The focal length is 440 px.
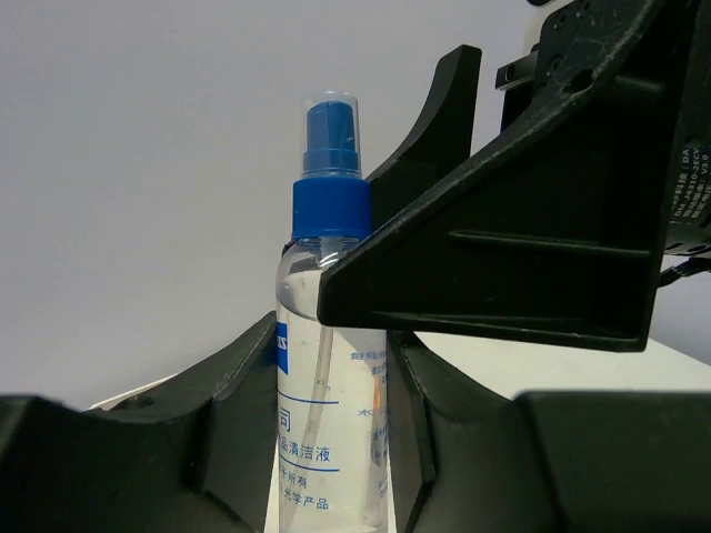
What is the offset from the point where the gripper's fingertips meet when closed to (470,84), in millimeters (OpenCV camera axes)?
(54, -93, 24)

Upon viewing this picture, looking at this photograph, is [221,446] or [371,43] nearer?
[221,446]

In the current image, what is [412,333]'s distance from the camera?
122 millimetres

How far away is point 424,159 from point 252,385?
0.11 meters

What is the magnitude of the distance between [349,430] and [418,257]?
4.8 centimetres

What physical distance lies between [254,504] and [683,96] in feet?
0.44

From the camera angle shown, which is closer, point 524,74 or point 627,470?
point 627,470

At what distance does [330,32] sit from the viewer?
573 millimetres

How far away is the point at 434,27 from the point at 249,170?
15.12 inches

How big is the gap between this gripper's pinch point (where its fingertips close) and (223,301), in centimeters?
53.3

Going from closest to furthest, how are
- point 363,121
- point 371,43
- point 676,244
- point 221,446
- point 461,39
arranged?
point 221,446 < point 676,244 < point 371,43 < point 363,121 < point 461,39

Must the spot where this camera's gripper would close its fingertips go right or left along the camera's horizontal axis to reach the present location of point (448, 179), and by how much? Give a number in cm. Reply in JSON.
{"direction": "right", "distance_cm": 2.9}

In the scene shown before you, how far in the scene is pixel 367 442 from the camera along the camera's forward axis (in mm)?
115

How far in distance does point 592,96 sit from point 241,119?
51.2 centimetres

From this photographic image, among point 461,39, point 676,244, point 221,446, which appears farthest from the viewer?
point 461,39

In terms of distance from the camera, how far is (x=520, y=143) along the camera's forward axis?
99 millimetres

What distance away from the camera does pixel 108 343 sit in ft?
1.84

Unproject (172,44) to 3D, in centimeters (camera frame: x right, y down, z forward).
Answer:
(-19.1, -24.5, 46.2)

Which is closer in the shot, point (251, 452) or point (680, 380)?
point (251, 452)

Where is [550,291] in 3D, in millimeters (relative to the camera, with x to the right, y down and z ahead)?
(50, 5, 109)

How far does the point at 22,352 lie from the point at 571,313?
1.935ft

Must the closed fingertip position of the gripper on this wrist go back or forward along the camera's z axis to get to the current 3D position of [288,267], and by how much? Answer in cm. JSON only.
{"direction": "back", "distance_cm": 3.4}

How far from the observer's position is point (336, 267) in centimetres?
10.1

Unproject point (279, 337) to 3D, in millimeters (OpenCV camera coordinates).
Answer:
(-19, 17, 118)

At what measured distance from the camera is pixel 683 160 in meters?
0.13

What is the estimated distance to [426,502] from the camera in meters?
0.07

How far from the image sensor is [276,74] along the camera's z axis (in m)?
0.55
